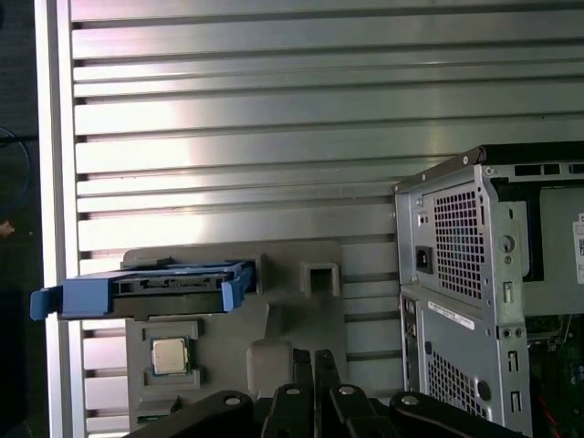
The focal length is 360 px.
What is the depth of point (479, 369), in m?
0.216
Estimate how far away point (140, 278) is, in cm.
21.4
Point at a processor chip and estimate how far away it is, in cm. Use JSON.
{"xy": [169, 351], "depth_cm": 34.0}
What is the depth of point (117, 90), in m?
0.369
